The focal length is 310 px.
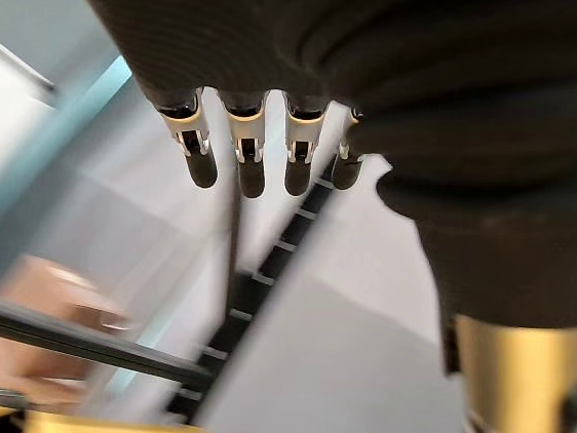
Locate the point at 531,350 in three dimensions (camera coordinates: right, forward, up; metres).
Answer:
(0.061, 0.077, -0.034)

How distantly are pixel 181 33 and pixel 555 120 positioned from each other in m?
0.07

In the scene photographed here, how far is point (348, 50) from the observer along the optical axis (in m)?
0.06

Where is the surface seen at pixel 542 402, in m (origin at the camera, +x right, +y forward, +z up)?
(0.074, 0.087, -0.054)

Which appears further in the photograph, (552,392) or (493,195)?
(552,392)

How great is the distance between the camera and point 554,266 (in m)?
0.06

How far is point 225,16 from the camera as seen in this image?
0.211 ft

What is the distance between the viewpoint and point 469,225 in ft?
0.20

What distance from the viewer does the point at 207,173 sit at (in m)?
0.15

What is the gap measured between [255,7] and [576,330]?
9.9 centimetres

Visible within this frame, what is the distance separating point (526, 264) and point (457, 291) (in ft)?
0.06

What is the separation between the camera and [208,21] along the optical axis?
2.57 inches

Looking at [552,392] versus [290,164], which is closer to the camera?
[552,392]

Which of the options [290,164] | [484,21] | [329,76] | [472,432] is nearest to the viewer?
[484,21]

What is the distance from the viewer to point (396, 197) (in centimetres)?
7.2

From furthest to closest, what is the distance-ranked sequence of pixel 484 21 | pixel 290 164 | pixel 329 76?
pixel 290 164 → pixel 329 76 → pixel 484 21

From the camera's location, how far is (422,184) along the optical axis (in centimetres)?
6.7

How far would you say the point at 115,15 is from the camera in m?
0.07

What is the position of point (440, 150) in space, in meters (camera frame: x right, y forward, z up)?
(0.027, 0.057, 0.012)

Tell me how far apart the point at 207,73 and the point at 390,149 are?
4.8cm

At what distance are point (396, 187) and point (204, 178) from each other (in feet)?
0.35

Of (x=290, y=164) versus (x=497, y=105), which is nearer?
(x=497, y=105)
